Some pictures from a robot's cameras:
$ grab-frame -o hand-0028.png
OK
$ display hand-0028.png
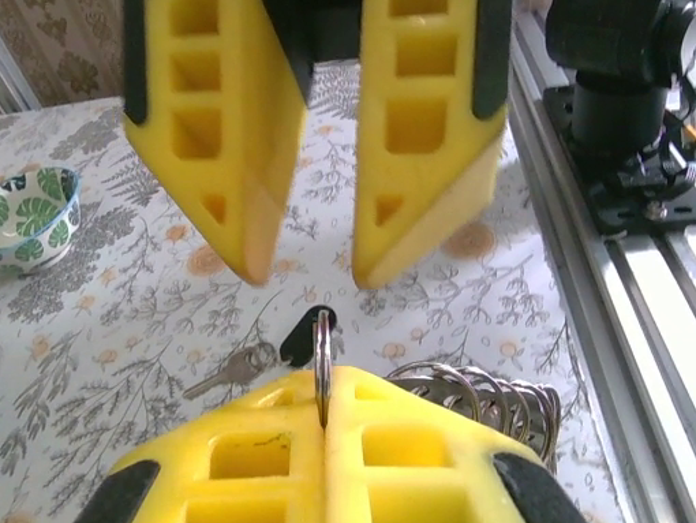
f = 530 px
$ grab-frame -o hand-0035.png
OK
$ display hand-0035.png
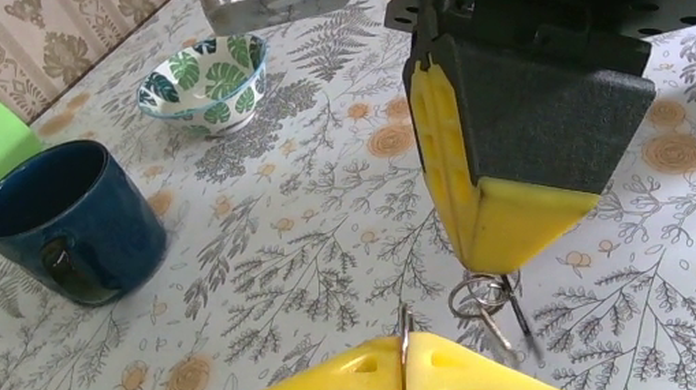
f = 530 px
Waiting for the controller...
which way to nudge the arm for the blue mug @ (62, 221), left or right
left
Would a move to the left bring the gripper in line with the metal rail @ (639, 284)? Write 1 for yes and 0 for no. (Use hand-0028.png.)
0
